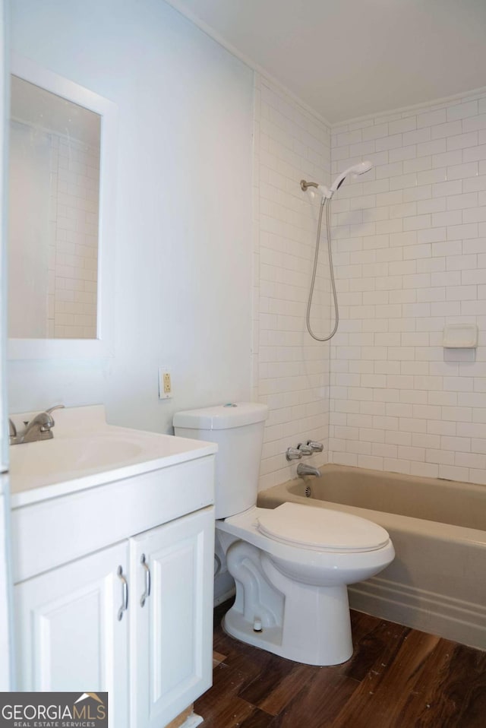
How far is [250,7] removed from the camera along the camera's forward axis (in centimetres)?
204

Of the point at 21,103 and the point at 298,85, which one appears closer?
the point at 21,103

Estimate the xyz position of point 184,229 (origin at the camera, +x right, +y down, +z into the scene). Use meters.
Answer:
(-0.24, -0.55, 2.07)

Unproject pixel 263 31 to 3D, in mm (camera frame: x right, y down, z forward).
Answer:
(87, -1442, 2193)

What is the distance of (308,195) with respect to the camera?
292 cm

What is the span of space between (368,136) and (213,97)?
1.21 metres

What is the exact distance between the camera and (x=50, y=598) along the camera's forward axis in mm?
1039

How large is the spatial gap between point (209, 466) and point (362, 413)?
180cm

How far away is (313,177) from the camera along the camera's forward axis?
296 centimetres

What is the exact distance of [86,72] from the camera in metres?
1.66

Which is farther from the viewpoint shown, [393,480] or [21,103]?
[393,480]

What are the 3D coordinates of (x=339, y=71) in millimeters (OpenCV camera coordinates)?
(479, -1459, 2518)

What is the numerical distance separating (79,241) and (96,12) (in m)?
0.78

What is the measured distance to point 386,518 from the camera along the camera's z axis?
2.23 metres

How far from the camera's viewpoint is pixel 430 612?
2.07 m

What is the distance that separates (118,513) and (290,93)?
244 centimetres

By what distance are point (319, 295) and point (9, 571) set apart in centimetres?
245

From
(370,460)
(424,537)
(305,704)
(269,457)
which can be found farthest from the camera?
(370,460)

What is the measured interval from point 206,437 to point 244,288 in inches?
32.4

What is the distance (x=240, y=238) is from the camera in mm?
2391

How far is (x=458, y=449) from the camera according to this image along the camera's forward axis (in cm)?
276

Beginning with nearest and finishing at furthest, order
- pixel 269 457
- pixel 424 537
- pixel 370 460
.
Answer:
pixel 424 537, pixel 269 457, pixel 370 460

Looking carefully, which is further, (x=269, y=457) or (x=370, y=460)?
(x=370, y=460)
